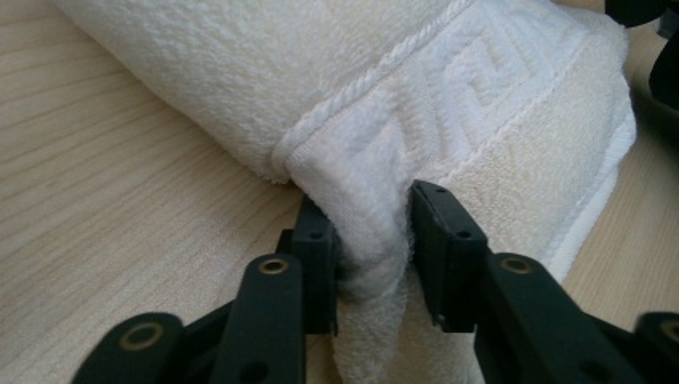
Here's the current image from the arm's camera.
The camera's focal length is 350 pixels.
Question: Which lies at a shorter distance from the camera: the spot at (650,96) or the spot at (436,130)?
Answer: The spot at (436,130).

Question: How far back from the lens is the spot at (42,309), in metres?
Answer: Around 0.085 m.

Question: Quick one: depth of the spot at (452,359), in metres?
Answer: Around 0.083 m.

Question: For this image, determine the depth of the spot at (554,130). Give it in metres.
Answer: Around 0.121 m.

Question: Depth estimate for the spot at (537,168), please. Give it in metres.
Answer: Around 0.112 m.

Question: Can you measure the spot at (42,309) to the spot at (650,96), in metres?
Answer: Around 0.312 m.

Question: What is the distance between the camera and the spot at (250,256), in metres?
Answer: Around 0.105 m.

